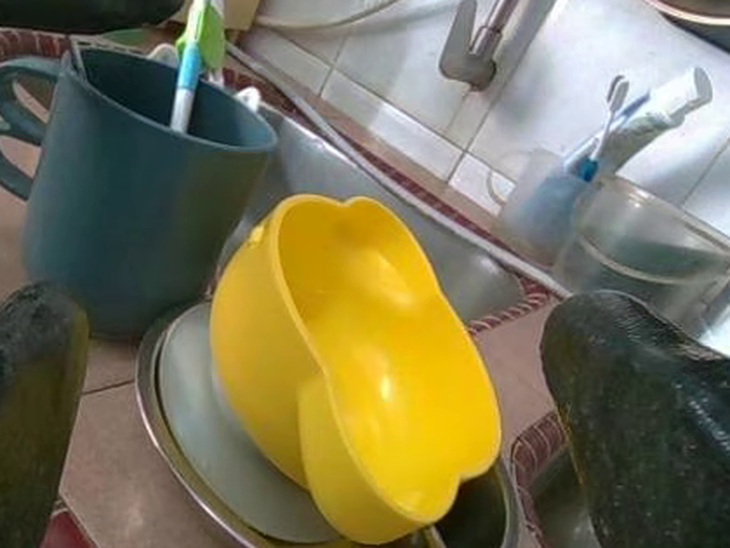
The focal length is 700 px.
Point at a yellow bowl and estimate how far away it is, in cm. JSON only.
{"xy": [353, 376], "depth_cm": 26.4}
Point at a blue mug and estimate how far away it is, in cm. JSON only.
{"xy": [136, 202], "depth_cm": 23.7}
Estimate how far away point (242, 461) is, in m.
0.214
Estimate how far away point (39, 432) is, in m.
0.078
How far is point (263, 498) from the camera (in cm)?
20.8
